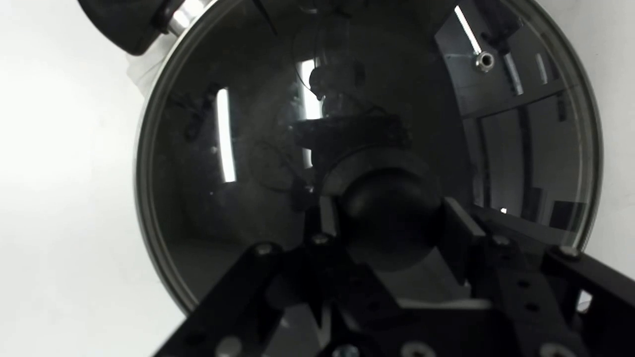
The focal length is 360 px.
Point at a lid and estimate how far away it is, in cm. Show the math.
Pixel: (303, 81)
Edge pixels: (137, 165), (591, 94)
Span in pixels = sqrt((591 - 137)^2 + (165 - 94)^2) = 460 px
Physical span: about 25.0 cm
Depth = focal length * physical span / span in pixels = 360 * 25.0 / 460 = 19.6 cm
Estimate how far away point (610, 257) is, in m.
0.335
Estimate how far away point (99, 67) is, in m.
0.296
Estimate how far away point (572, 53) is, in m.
0.191
